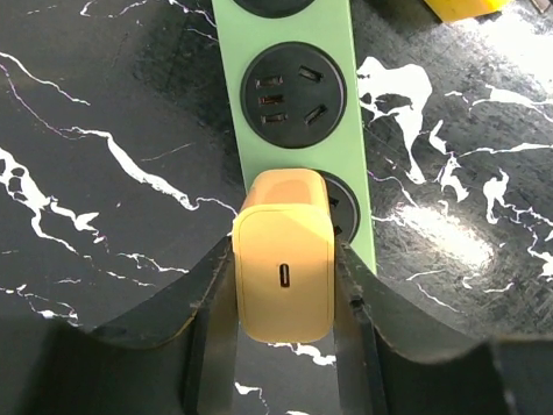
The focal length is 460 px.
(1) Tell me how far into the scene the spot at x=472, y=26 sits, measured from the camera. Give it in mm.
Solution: 169 millimetres
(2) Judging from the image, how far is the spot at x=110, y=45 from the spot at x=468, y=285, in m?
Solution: 0.187 metres
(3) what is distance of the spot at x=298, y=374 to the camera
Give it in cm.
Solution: 22.8 centimetres
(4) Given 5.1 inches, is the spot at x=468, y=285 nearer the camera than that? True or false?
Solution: False
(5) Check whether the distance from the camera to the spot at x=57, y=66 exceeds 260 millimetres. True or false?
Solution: False
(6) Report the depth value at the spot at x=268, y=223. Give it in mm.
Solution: 123 millimetres
